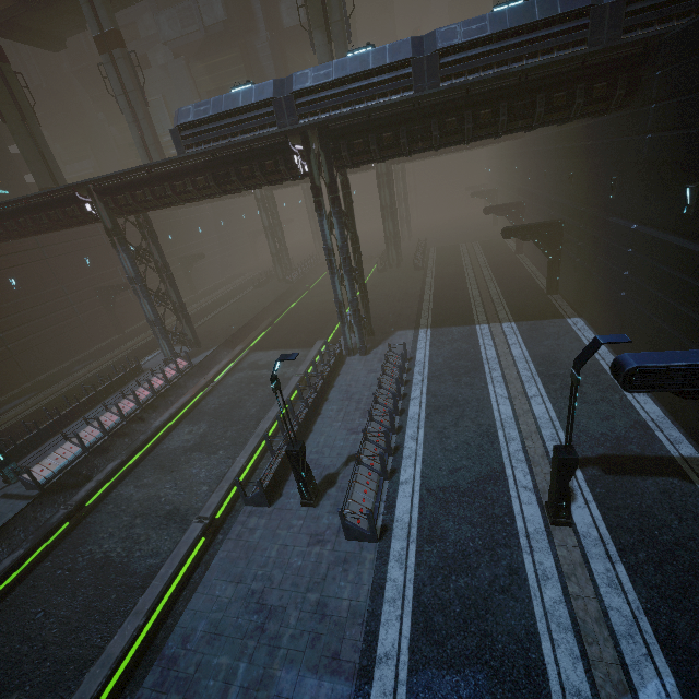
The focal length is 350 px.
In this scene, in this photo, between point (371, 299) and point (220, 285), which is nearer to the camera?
point (371, 299)

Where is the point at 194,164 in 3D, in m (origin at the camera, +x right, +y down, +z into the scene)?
(-7.75, -9.28, 17.52)

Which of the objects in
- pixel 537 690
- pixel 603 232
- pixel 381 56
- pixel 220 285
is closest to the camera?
pixel 537 690

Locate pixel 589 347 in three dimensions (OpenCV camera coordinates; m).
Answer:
(5.23, -0.04, 7.62)

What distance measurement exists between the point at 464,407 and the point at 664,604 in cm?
822

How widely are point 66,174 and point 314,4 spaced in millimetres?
59148

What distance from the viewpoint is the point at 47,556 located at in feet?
44.0

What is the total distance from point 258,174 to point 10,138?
41830 millimetres

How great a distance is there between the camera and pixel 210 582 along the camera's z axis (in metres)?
10.1

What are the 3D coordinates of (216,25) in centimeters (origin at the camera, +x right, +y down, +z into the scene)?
(-1246, -3040, 3281)

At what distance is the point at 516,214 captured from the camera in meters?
33.0

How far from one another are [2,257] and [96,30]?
59.1 ft

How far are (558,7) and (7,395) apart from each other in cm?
3846

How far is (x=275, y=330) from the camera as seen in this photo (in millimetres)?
31094

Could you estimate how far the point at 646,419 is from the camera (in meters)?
12.6

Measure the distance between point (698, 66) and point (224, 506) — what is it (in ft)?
68.7

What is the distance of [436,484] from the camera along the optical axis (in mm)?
11781

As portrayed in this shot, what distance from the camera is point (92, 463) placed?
17.1 meters

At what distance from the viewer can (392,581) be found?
9250mm

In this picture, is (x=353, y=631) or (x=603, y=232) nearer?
(x=353, y=631)

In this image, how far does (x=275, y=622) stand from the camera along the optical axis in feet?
29.1

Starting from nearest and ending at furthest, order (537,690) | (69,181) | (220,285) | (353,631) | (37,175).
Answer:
(537,690), (353,631), (37,175), (220,285), (69,181)

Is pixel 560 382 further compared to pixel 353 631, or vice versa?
pixel 560 382
